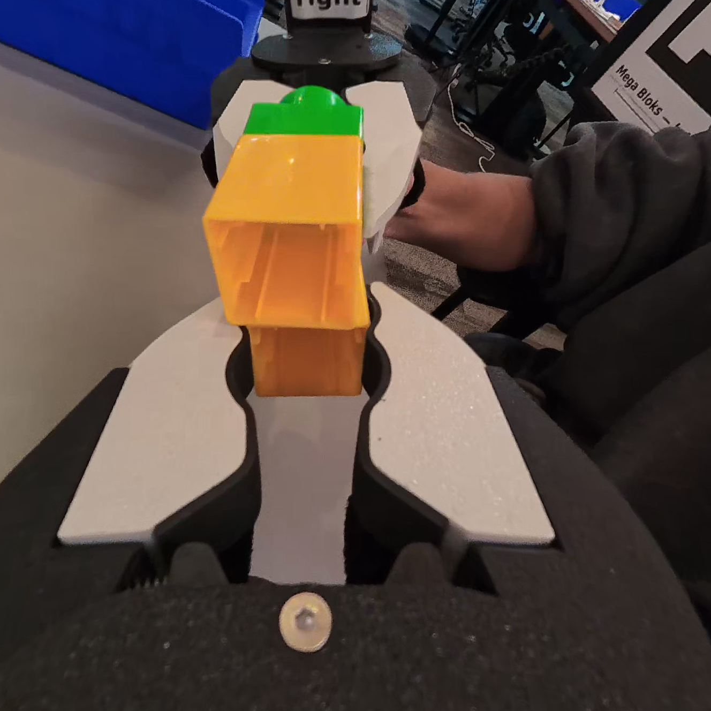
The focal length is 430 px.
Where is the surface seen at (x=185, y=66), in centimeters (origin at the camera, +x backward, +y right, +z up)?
(-31.5, -13.7, 23.4)

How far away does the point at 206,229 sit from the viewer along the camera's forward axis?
3.31 inches

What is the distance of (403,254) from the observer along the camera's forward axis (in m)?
1.754

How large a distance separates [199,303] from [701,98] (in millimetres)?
654

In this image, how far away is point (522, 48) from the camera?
2.974 metres

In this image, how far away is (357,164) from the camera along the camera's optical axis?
9.7cm

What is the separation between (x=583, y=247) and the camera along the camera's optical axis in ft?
1.416

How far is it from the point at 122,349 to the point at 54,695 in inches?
8.67

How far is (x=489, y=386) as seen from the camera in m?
0.092

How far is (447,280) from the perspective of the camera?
1830mm

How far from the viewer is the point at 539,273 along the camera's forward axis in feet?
1.562

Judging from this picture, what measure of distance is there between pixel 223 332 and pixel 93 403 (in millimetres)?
32

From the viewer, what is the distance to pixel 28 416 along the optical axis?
0.195 meters

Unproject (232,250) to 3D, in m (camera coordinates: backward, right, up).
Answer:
(-0.087, -0.026, 0.023)

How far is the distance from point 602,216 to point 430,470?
43.6 cm

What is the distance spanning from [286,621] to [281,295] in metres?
0.062

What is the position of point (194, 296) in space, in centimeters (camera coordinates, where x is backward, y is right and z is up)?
(-27.7, -10.9, 4.1)
